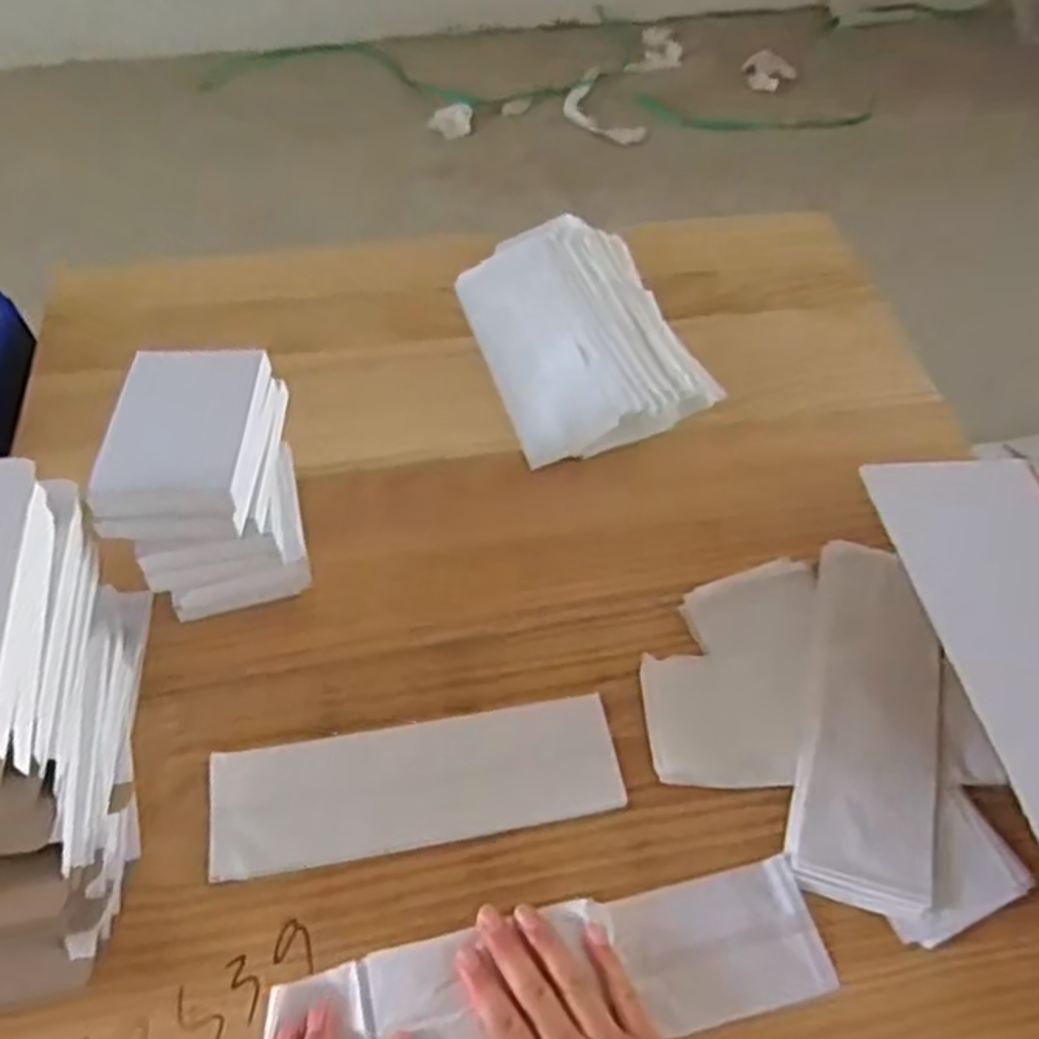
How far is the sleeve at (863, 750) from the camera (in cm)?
61.0
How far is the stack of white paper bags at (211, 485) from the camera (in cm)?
62.4
